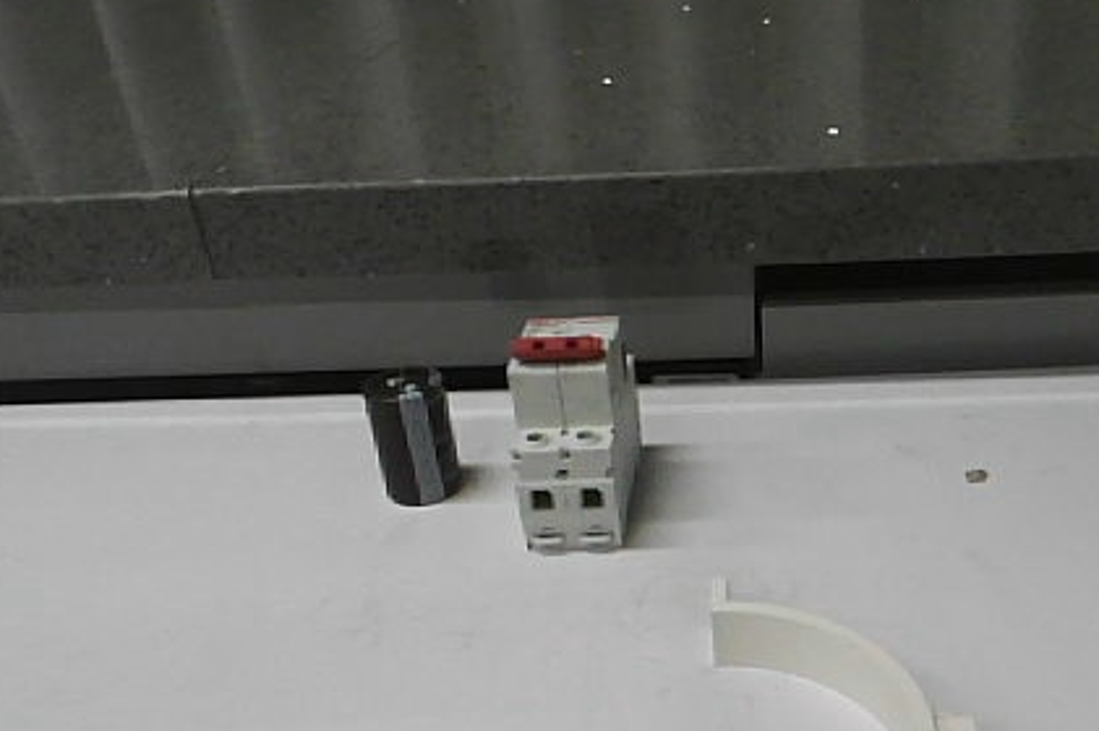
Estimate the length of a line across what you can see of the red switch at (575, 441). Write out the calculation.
Physical size: about 8.3 cm
Endpoints: (569, 318), (582, 553)
Apparent size = sqrt((582 - 569)^2 + (553 - 318)^2) = 235 px
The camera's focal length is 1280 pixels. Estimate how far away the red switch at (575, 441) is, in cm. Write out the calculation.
Distance = focal length * physical size / apparent size = 1280 * 8.3 / 235 = 45.2 cm
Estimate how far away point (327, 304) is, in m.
0.564
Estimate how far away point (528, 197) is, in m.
0.515
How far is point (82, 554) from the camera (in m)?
0.476
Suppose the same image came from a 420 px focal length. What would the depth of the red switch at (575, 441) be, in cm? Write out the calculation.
Distance = focal length * physical size / apparent size = 420 * 8.3 / 235 = 14.8 cm
